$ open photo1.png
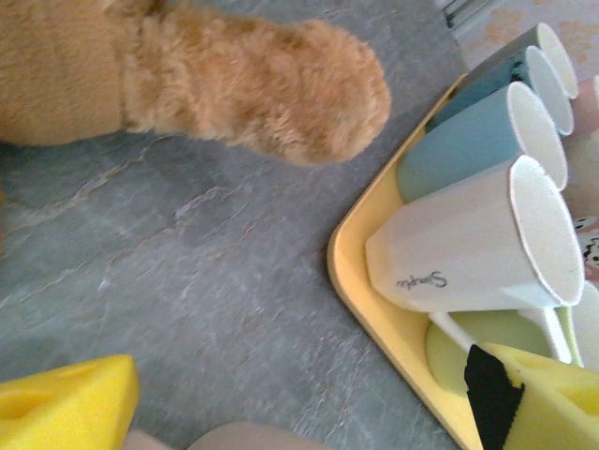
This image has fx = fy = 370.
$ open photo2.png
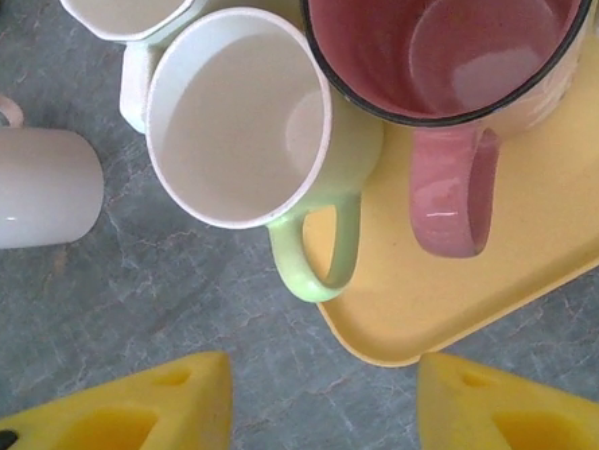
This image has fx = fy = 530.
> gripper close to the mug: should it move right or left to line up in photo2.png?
Left
